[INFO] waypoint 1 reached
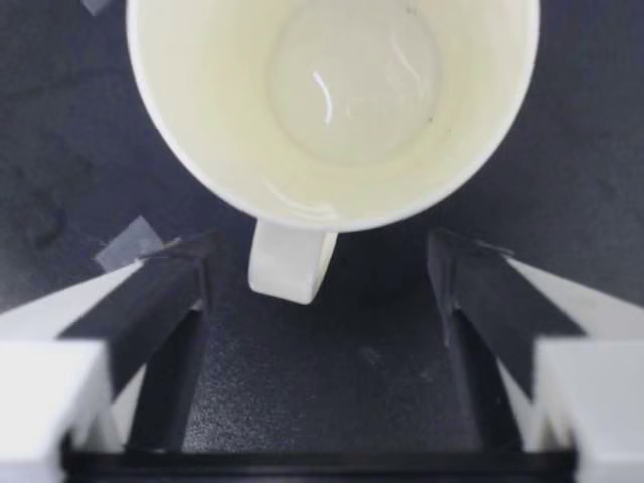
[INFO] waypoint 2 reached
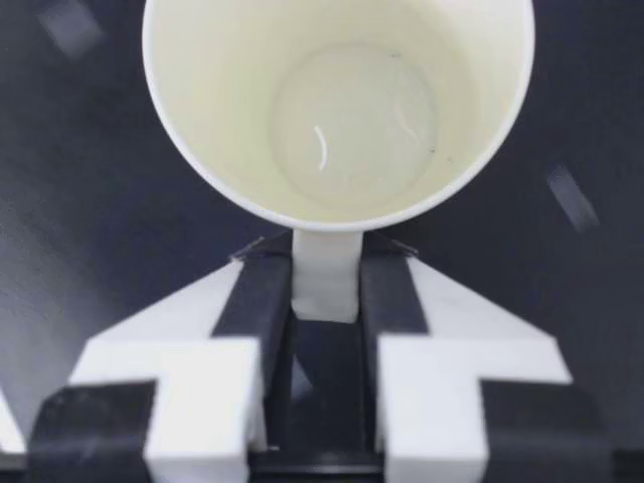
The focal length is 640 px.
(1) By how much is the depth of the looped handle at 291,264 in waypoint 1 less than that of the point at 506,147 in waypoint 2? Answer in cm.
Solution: 11.2
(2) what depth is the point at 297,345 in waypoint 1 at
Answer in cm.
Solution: 21.9
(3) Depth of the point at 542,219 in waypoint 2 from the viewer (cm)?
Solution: 25.0
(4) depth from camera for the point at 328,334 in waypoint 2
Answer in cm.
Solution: 25.5
